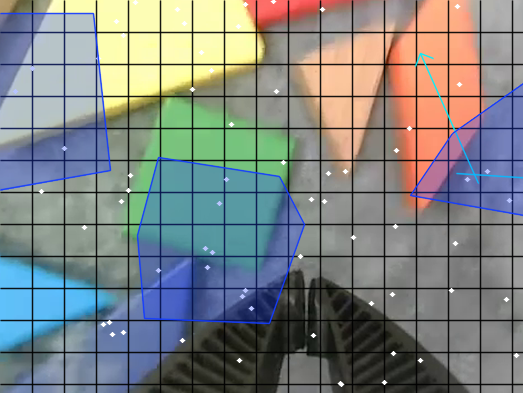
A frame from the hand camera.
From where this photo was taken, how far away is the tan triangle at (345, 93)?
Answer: 5.7 inches
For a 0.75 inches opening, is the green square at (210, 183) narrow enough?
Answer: no
